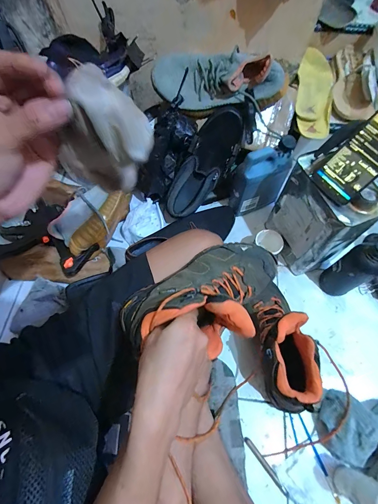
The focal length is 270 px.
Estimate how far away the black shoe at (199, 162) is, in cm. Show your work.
Edges: (234, 107), (176, 218)
True size parallel to the image plane ≈ 30.2 cm
Size in pixels = √((234 - 176)² + (218 - 107)²) = 125 px
Depth = focal length · true size / size in pixels = 270 · 30.2 / 125 = 65.2 cm
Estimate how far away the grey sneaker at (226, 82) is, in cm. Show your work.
Edges: (153, 88), (285, 75)
True size parallel to the image plane ≈ 29.5 cm
Size in pixels = √((285 - 153)² + (88 - 75)²) = 133 px
Depth = focal length · true size / size in pixels = 270 · 29.5 / 133 = 59.9 cm
